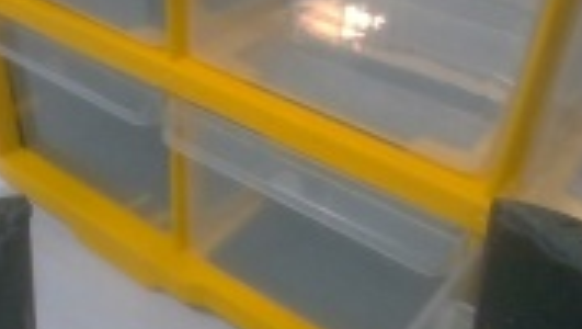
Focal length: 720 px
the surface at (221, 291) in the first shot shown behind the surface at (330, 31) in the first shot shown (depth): 7.7 cm
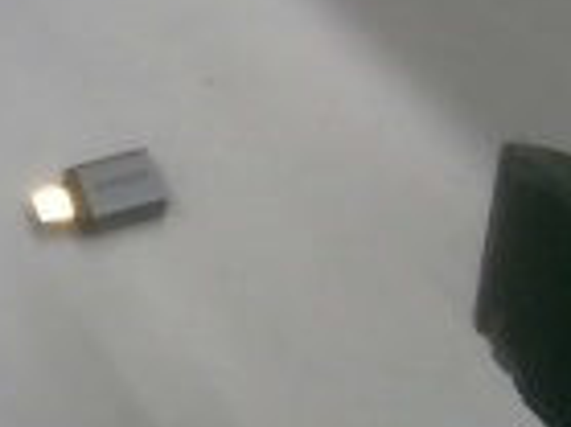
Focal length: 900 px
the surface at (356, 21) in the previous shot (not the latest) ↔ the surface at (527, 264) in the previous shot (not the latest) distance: 13.6 cm
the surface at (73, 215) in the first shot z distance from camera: 33.7 cm
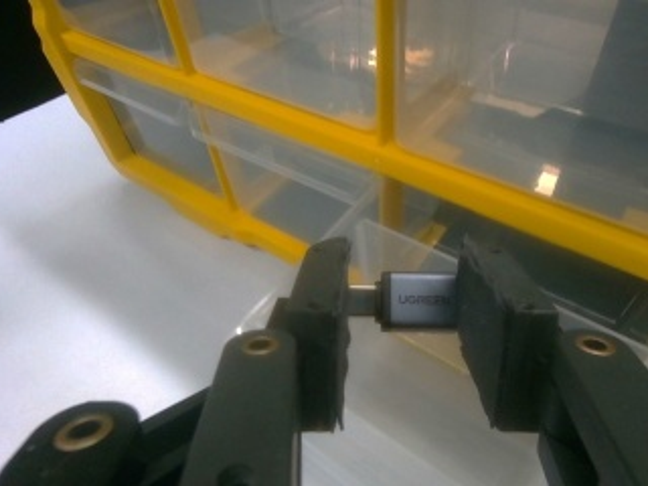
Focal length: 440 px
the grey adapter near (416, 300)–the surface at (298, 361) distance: 2.9 cm
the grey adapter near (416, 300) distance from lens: 8.6 cm
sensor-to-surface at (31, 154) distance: 41.7 cm
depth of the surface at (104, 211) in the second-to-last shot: 18.2 cm
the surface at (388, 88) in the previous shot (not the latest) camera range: 21.9 cm
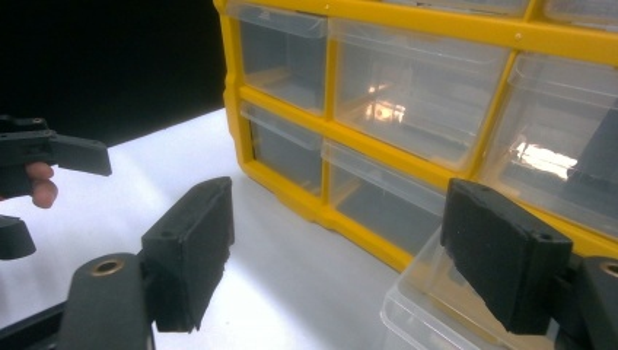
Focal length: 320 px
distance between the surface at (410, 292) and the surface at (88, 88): 46.9 cm
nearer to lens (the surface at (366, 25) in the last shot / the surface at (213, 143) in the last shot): the surface at (366, 25) in the last shot
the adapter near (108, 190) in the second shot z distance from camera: 18.5 cm
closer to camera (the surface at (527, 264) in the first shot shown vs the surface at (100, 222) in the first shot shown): the surface at (527, 264) in the first shot shown
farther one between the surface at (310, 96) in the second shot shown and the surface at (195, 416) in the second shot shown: the surface at (310, 96) in the second shot shown
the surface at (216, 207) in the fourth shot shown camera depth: 8.2 cm
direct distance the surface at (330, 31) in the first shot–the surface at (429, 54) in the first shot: 3.2 cm
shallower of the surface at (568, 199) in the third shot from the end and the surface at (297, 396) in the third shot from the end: the surface at (568, 199) in the third shot from the end
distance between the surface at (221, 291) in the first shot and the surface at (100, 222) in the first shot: 7.1 cm
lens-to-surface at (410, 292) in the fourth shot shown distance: 19.2 cm
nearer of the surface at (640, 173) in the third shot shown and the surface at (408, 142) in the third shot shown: the surface at (640, 173) in the third shot shown
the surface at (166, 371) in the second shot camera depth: 17.3 cm
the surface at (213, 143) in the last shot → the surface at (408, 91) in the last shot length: 32.9 cm
